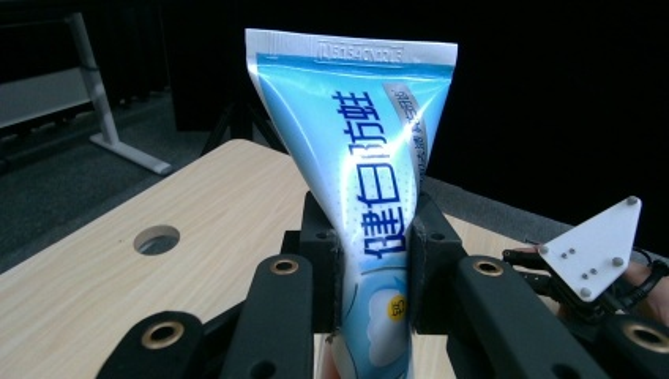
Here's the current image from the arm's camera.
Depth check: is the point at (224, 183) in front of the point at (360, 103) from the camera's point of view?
no
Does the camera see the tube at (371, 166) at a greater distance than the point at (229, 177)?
no
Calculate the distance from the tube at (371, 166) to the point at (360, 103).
Best guess: 1.8 cm.
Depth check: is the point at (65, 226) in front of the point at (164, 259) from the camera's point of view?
no
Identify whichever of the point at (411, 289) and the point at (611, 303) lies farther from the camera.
The point at (611, 303) lies farther out.
